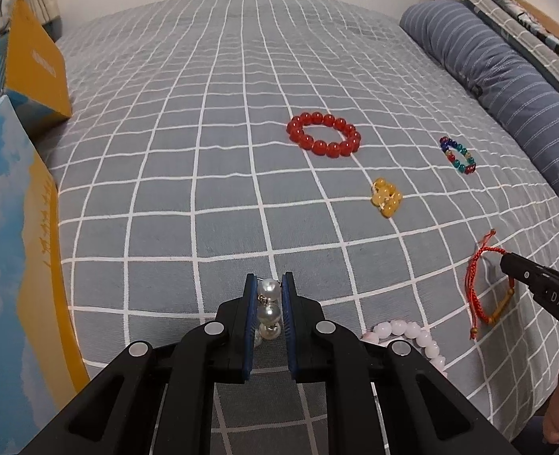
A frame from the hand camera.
Query: depth of pixel (x=384, y=291)
(Unit: cm) Reply in plain English.
Result: 15.2 cm or so.
Query: depth of the bed near (x=198, y=162)
(Unit: cm) Reply in plain English.
Result: 19.6 cm or so.
Query: depth of pixel (x=305, y=184)
(Unit: cm) Reply in plain English.
Result: 19.1 cm or so.
Query: depth of pixel (x=384, y=141)
(Unit: cm) Reply in plain English.
Result: 24.6 cm or so.
